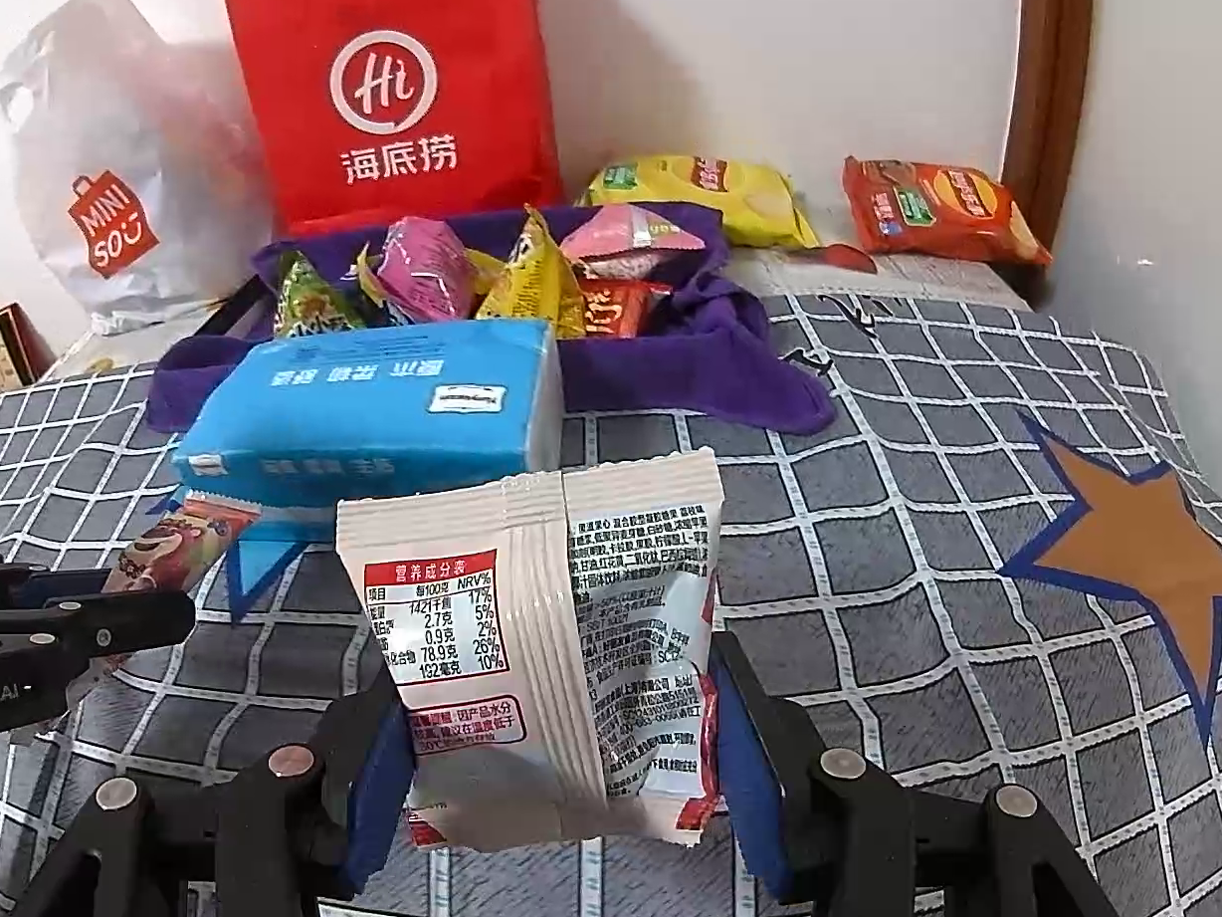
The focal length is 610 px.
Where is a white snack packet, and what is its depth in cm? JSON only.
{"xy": [544, 657], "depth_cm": 9.3}
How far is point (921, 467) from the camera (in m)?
0.247
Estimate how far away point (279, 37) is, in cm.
32.8
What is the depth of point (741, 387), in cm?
27.4
